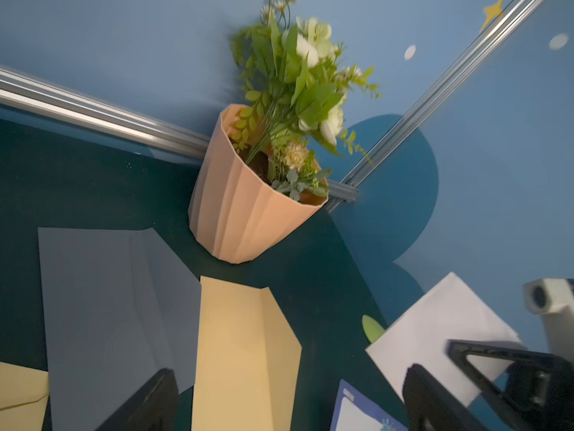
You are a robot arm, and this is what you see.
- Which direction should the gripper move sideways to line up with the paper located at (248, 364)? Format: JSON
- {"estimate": "left"}
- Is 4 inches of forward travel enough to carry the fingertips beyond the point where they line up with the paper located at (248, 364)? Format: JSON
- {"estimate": false}
